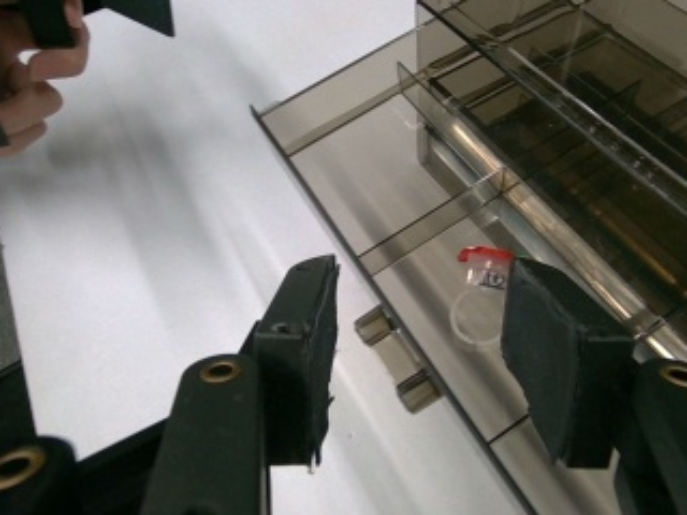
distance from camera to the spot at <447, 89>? Roughly 20.5 centimetres from the viewpoint.
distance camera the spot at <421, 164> It's 27.9 centimetres away.
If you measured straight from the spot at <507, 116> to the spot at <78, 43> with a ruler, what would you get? Roughly 22.8 centimetres.
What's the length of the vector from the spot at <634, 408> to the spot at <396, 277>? I get 18.4 centimetres.
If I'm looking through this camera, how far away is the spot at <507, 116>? 18.3 centimetres.
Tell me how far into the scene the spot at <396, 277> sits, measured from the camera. Depth: 24.8 centimetres.
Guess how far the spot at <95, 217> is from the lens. Estimated at 30.3 centimetres.
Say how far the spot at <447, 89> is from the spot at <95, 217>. Somewhere around 22.9 centimetres.
